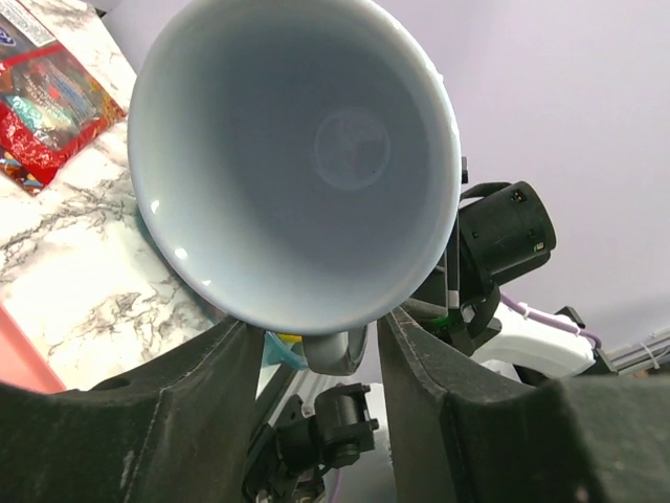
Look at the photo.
Question: does the spot at pixel (62, 242) sit further than 20 cm away from the lens
Answer yes or no.
Answer: yes

Question: Camera-to-spot at pixel (195, 464) range (cm)? Leave out the unit.
Answer: 7.7

Question: Does the spot at pixel (203, 133) sit beyond the 5.7 cm mark from the camera? Answer yes or no.
Answer: yes

Question: Depth reading at the spot at pixel (623, 462) (cm)? Leave out the unit.
Answer: 3.0

Question: Please tell me the depth of the spot at pixel (202, 484) as seen from the camera. (Unit: cm) Leave out the unit.
Answer: 8.2

Question: Distance of the spot at pixel (269, 342) relative to the spot at pixel (623, 462) (cm)? Leave out the unit.
Answer: 55.7

